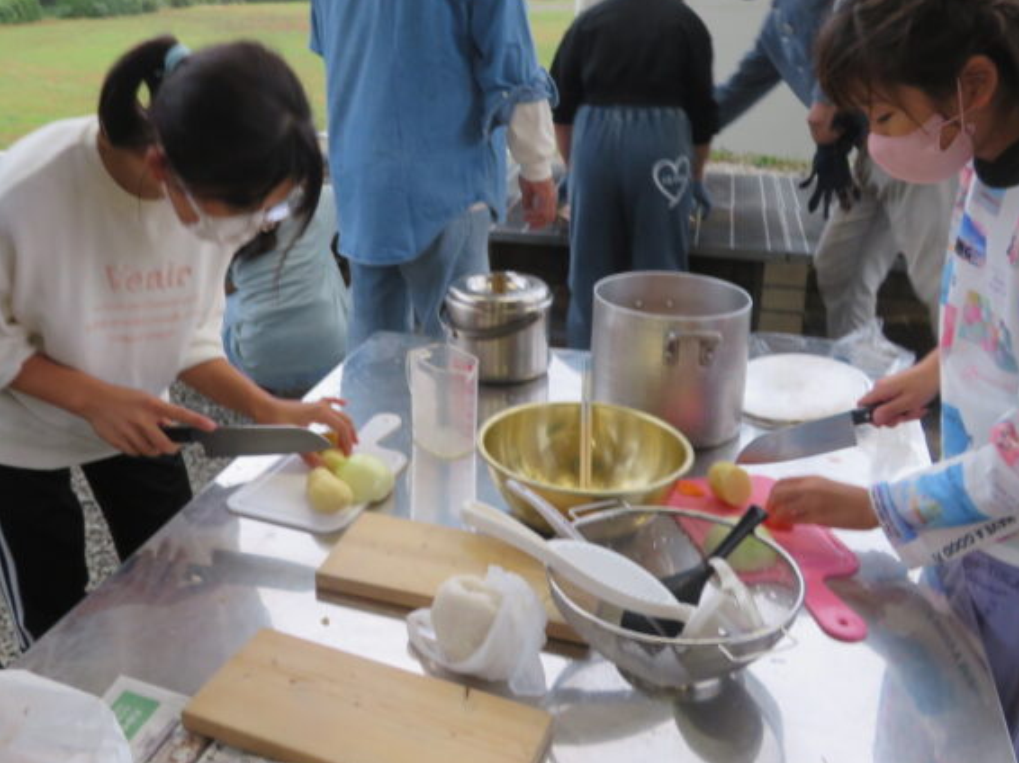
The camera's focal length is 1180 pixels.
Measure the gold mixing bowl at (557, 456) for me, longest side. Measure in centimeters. Roughly 26.2 centimeters.
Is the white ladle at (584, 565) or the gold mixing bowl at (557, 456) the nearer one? The white ladle, by the look of it.
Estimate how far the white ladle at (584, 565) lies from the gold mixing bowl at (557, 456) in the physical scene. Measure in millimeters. Straight line: 346 millimeters.
